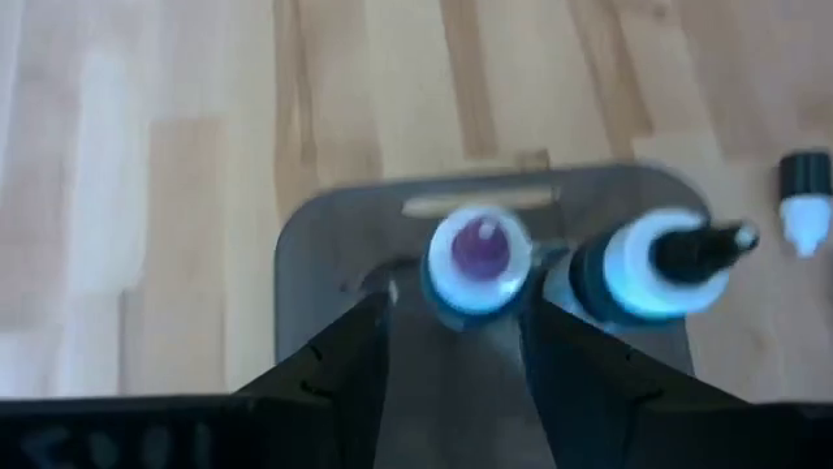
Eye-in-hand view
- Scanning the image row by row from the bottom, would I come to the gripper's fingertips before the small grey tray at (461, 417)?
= no
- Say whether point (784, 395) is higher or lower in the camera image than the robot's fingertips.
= lower
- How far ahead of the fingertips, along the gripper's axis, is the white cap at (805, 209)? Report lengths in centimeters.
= 9.6
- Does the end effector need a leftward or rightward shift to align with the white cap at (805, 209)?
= right
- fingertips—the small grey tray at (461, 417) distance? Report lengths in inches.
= 4.5
